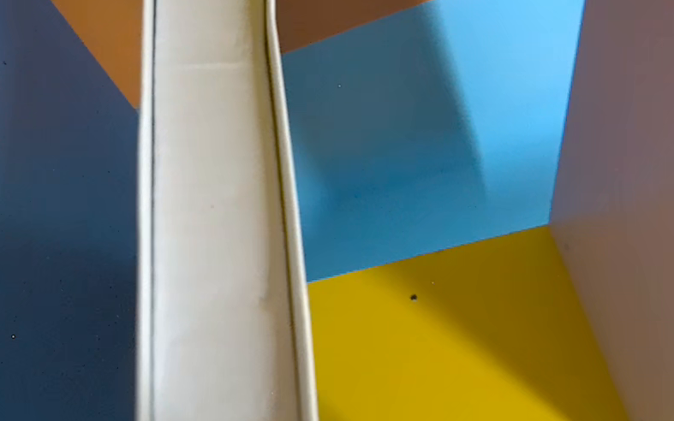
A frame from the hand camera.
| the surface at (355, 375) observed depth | 51.2 cm |
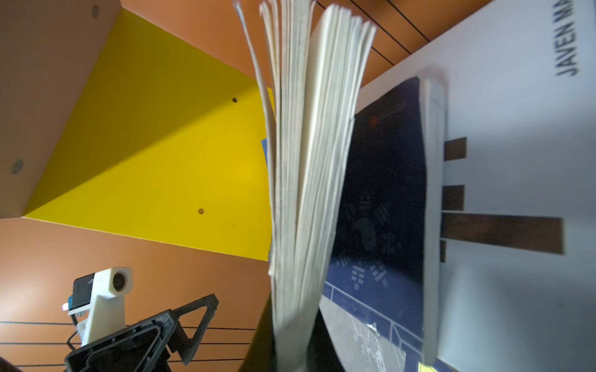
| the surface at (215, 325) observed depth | 56.6 cm |
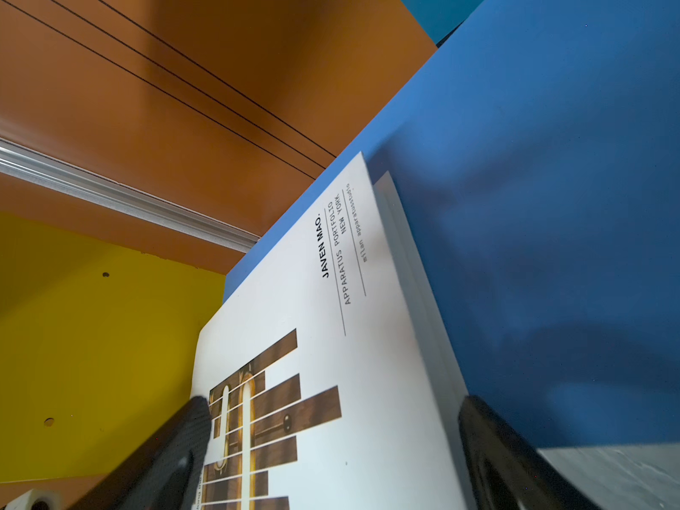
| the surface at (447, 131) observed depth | 15.7 cm |
